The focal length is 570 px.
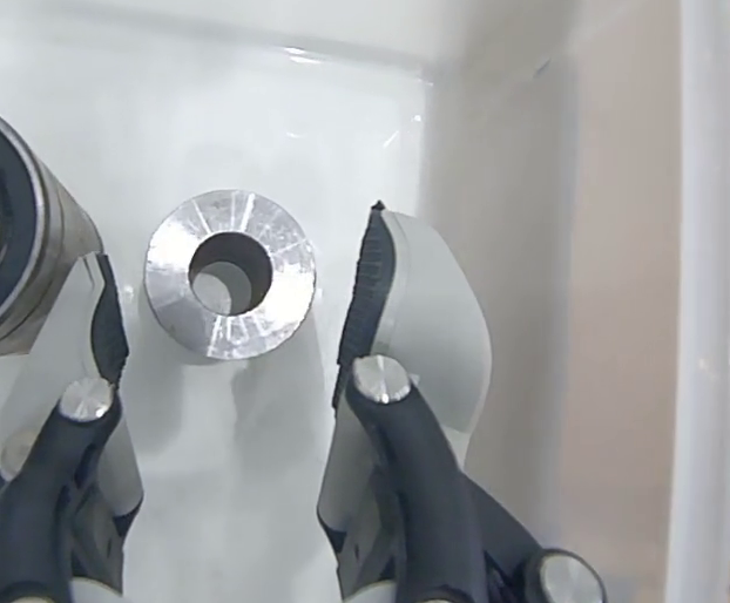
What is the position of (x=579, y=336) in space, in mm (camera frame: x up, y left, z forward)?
(-7, -42, 121)

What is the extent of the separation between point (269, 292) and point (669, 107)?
83 mm

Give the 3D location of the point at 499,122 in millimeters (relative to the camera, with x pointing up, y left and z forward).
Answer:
(50, -37, 161)

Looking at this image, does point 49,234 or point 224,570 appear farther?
point 224,570

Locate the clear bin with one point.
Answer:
(684, 130)

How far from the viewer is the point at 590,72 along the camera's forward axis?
0.12 meters

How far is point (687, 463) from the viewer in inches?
3.74

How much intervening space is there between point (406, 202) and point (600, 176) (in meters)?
0.08

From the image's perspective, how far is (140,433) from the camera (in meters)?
0.16

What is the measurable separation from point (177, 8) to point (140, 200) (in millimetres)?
63

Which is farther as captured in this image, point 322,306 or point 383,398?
point 322,306

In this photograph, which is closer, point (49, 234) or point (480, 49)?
point (49, 234)

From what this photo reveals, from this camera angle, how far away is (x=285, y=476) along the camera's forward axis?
0.574 ft

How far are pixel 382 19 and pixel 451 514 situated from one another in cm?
14.8

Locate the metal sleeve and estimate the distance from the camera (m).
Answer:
[281, 272], 0.124 m

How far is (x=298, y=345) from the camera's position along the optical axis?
17.8cm

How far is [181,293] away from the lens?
12.0cm

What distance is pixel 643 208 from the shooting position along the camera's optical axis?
107mm

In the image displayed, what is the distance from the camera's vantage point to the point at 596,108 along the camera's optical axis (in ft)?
0.40
